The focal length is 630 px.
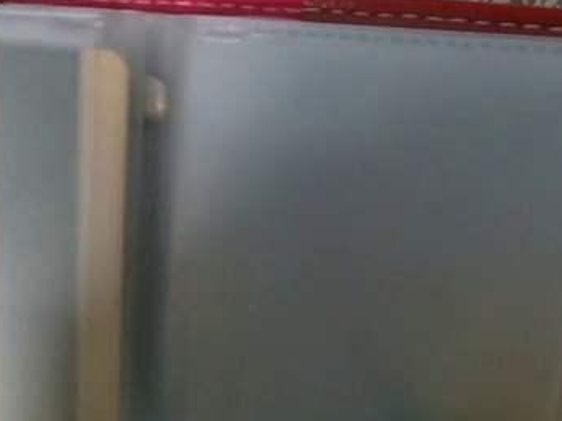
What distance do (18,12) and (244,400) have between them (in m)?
0.061

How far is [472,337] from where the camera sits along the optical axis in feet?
0.282

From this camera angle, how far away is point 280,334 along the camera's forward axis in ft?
0.285

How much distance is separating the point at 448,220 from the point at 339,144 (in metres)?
0.017

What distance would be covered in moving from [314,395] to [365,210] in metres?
0.027

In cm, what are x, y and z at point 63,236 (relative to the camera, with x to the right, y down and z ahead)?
(-3.0, 0.4, 8.5)

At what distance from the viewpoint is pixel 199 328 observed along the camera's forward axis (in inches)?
3.44

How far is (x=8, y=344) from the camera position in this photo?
89 millimetres

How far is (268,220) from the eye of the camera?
8.4 centimetres

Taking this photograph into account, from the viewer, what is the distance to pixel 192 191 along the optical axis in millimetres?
84

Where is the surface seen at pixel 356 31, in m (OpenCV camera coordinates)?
(0.009, -0.023, 0.080)

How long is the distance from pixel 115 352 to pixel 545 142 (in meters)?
0.064

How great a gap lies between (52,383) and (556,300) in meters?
0.071

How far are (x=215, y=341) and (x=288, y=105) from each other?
3.4cm

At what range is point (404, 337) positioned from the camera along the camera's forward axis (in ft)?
0.283

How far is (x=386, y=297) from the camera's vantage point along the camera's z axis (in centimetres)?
8.5

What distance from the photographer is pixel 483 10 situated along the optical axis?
0.275 feet

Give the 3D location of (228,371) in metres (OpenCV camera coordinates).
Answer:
(-0.007, 0.023, 0.088)
